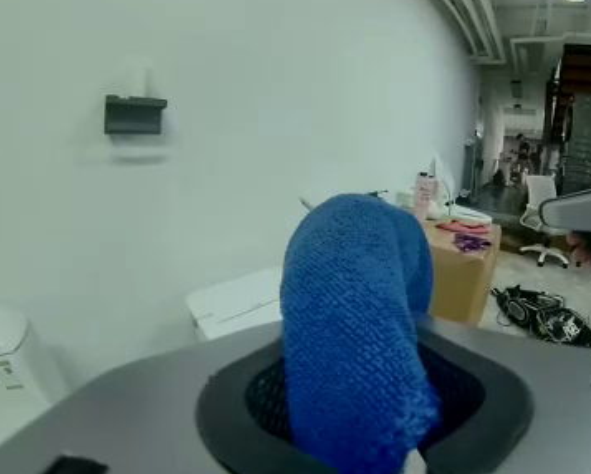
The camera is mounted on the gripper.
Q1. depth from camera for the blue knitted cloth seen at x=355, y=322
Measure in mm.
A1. 69 mm

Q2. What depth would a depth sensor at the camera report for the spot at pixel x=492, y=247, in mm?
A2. 758 mm

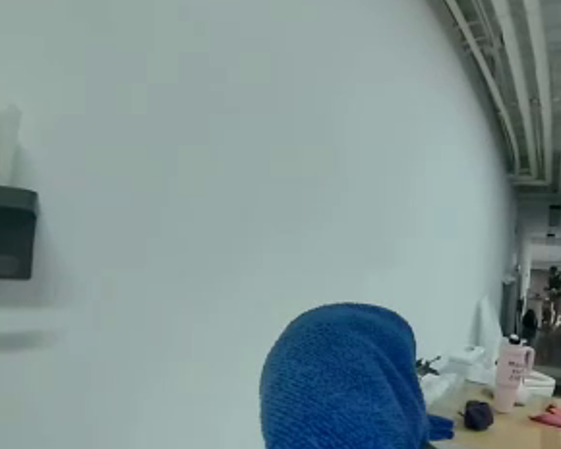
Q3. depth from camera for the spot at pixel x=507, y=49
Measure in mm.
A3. 1298 mm

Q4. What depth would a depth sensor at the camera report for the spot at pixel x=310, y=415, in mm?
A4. 65 mm

